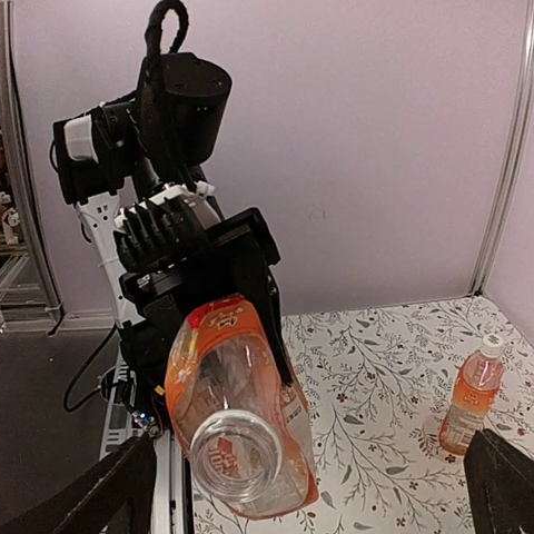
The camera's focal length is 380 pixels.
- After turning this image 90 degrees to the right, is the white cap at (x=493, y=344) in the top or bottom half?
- Bottom.
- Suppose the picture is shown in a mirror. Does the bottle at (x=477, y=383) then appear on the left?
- Yes.
